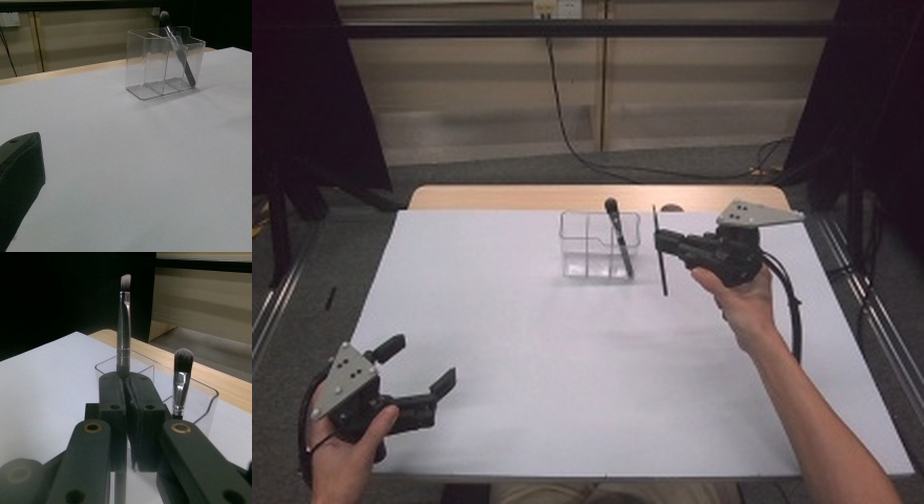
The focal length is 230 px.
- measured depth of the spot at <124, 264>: 106.5 cm.
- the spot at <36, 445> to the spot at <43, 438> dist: 1.4 cm.
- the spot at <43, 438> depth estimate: 31.0 cm.
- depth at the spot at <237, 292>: 127.9 cm.
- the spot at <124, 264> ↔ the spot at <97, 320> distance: 29.1 cm.
